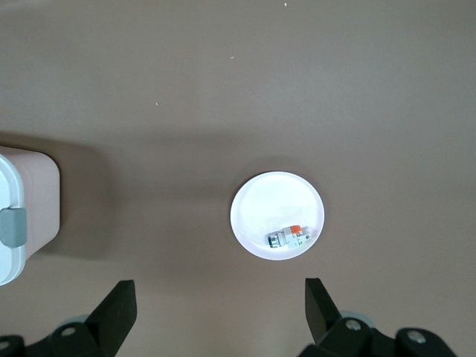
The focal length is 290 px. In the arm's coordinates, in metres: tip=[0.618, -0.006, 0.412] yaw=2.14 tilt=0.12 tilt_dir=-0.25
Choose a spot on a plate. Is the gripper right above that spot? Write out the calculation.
Plate: pixel (277, 200)
Spot straight below the gripper: (250, 168)
Gap right in the image ≈ 0.053 m
Gap up in the image ≈ -0.066 m
Image right, in the arm's axes = (cos(yaw), sin(yaw)) = (cos(2.14), sin(2.14)) = (-0.539, 0.842)
Image up, in the arm's axes = (-sin(yaw), cos(yaw)) = (-0.842, -0.539)
Move = gap right * image right + gap up * image up = 0.053 * (-0.539, 0.842) + (-0.066) * (-0.842, -0.539) = (0.027, 0.080) m
Goal = tip + move = (0.618, -0.006) + (0.027, 0.080) = (0.645, 0.074) m
Distance to move = sqrt(0.027^2 + 0.080^2) = 0.084 m
Lined up (within 0.02 m)? 0.084 >= 0.02, so no
